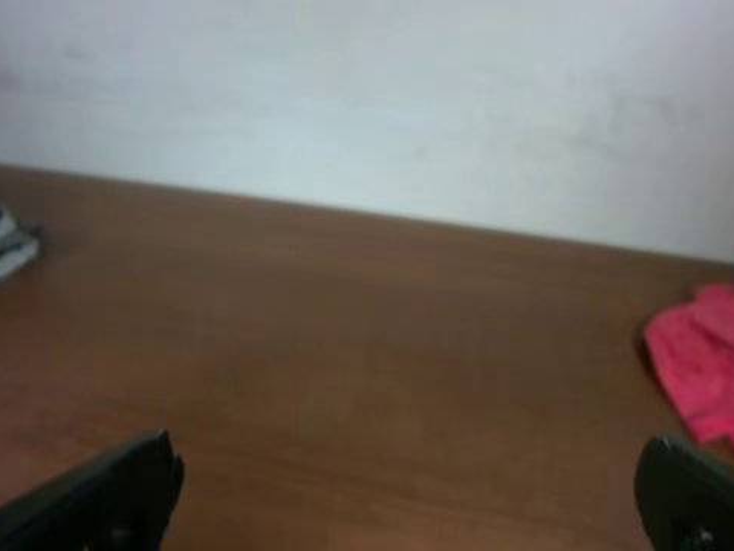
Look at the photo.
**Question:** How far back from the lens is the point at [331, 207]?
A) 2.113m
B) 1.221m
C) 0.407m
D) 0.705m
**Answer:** D) 0.705m

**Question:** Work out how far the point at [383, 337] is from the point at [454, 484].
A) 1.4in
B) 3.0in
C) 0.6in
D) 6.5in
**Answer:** D) 6.5in

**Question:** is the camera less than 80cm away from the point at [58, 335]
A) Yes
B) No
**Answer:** A) Yes

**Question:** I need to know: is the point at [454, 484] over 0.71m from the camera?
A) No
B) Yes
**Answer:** A) No

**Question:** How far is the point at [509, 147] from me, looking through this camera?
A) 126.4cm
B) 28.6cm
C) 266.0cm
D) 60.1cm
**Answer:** D) 60.1cm

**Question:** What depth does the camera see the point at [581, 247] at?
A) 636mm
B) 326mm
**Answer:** A) 636mm

